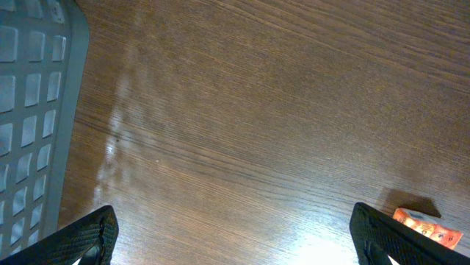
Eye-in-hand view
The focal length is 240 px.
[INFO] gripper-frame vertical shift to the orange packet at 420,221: 11cm down
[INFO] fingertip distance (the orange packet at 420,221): 24cm
